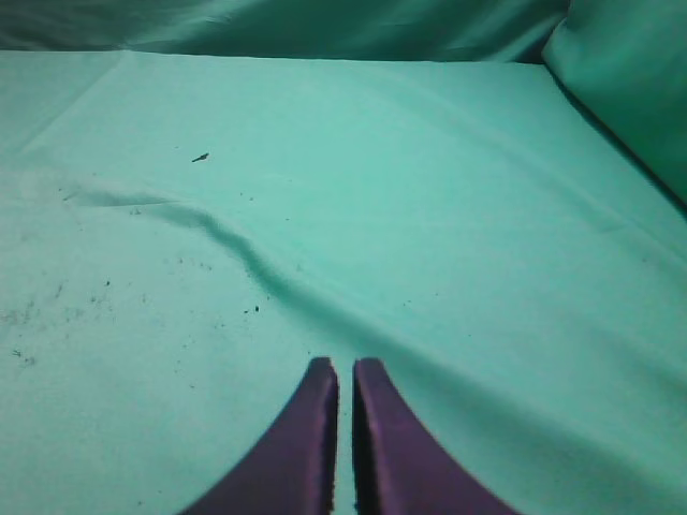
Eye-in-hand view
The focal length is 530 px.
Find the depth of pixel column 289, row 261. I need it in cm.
34.2
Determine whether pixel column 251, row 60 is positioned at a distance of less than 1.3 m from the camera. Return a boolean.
True
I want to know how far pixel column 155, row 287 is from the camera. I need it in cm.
32.6
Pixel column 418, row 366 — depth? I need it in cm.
27.7
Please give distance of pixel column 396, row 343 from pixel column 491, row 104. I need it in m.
0.320
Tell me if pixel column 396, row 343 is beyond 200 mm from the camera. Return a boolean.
True
